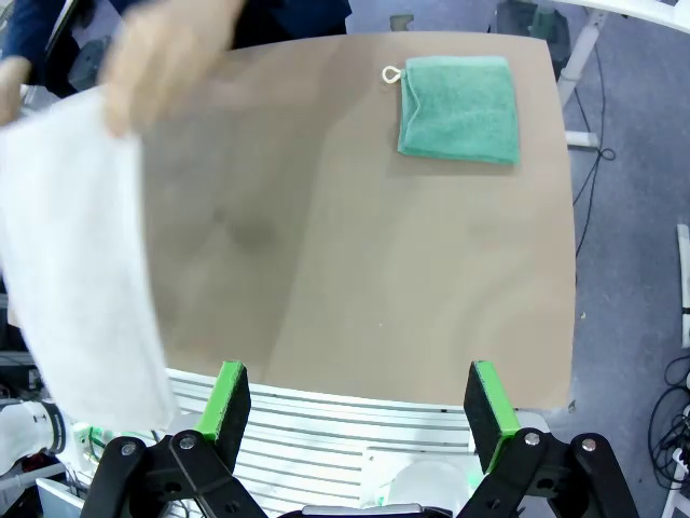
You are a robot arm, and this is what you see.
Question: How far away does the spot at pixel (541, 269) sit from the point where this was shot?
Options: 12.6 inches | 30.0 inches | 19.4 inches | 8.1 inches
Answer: 19.4 inches

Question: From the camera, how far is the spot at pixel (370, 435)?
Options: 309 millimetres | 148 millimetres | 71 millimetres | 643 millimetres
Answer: 643 millimetres

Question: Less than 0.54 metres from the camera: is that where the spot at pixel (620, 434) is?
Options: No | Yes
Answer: No

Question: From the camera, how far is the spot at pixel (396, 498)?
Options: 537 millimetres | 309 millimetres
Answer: 537 millimetres

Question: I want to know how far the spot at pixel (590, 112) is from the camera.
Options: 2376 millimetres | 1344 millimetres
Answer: 1344 millimetres

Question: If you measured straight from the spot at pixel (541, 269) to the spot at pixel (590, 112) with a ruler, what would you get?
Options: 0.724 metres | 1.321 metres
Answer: 1.321 metres

